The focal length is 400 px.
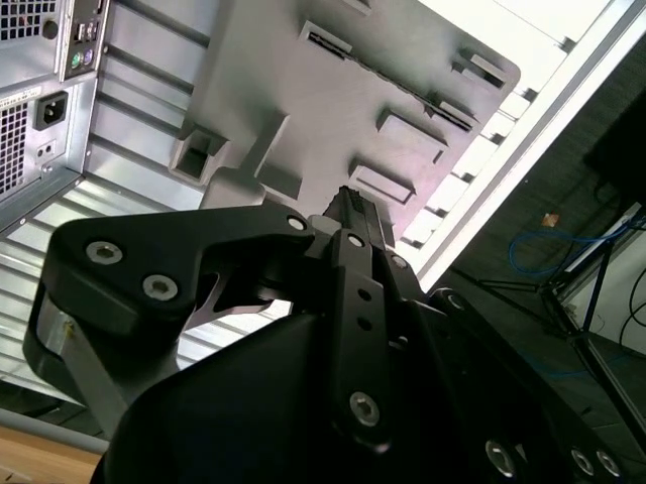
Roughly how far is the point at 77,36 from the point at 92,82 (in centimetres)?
5.4

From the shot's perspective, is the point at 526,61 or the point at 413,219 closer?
the point at 526,61

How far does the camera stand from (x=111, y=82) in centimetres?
32.2

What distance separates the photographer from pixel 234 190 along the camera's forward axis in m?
0.206

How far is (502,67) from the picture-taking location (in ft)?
0.944

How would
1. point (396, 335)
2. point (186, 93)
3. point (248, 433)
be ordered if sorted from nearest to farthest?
point (248, 433)
point (396, 335)
point (186, 93)

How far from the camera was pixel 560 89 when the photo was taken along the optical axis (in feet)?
0.997

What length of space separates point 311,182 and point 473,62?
0.156 meters

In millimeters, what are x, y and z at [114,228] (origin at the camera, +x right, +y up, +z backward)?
(-43, 2, -83)

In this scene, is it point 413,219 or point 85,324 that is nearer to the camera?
point 85,324

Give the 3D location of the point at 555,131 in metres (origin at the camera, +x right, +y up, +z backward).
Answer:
(0.189, 0.087, -0.321)

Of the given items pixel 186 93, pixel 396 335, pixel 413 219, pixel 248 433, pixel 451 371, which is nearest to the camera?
pixel 248 433

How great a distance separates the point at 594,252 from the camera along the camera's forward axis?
1052 millimetres

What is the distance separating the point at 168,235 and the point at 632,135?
1.301 meters

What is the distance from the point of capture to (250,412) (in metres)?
0.065

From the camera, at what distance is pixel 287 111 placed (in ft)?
1.052

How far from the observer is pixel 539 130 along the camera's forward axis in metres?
0.322

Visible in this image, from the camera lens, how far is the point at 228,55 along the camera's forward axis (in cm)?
30.1

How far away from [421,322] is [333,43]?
9.10 inches

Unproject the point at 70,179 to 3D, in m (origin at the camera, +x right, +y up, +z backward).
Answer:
(-0.220, 0.051, -0.346)

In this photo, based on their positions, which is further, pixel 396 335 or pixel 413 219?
pixel 413 219

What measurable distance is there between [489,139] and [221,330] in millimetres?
349

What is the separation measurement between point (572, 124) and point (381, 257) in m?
1.221
